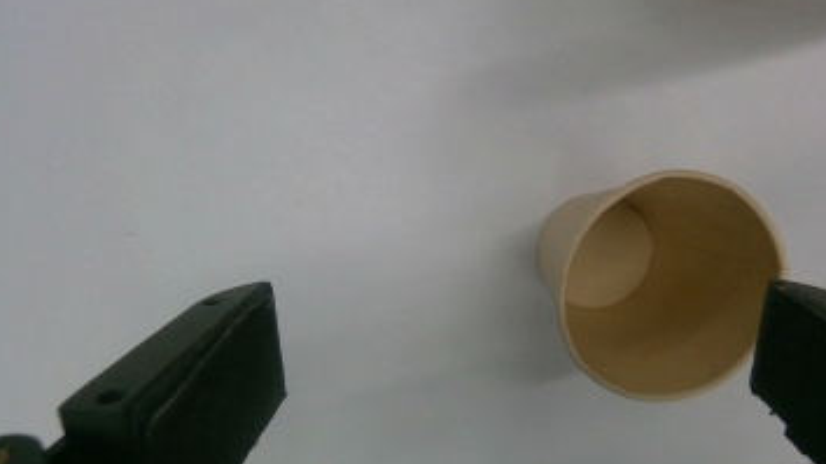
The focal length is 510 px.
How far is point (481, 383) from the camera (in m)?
0.244
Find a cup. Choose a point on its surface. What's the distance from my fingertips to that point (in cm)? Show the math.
Where the fingertips would meet: pixel (510, 302), depth ≈ 11.4 cm
Cup: pixel (659, 278), depth ≈ 22.5 cm
Ahead = object depth - fingertip depth = 22.5 - 11.4 = 11.1 cm
Right of the fingertips ≈ 7.6 cm
Down from the fingertips ≈ -0.3 cm
Distance = √(ahead² + right² + down²) = √(11.1² + 7.6² + (-0.3)²) = 13.5 cm
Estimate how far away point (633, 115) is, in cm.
22.2
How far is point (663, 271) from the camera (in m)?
0.224
